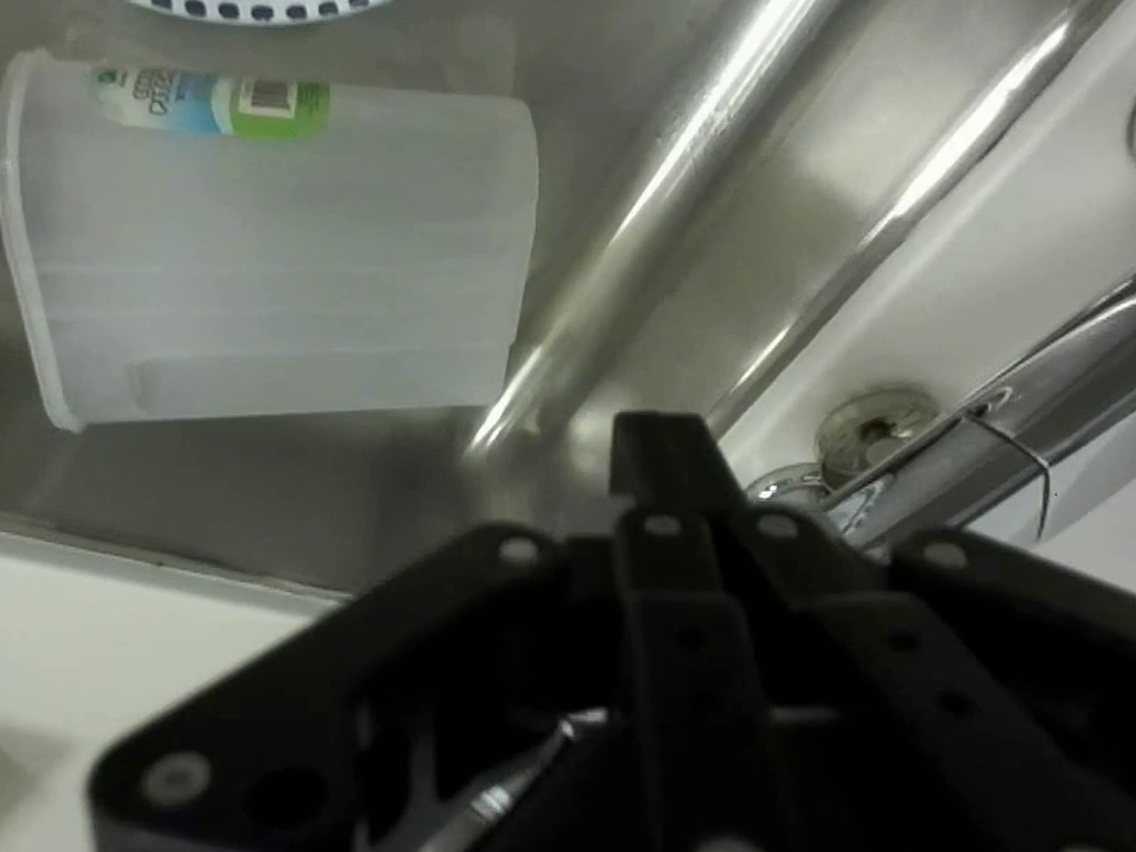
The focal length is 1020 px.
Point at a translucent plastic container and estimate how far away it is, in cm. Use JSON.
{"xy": [284, 262], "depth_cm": 41.7}
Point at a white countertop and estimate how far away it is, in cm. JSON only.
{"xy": [130, 675], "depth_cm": 50.2}
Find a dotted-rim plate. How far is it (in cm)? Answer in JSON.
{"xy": [241, 0], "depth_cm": 40.8}
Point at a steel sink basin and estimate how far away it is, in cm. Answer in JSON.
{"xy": [351, 487], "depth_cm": 54.0}
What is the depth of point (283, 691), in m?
0.096
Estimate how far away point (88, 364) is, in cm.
42.8
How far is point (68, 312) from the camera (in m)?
0.408
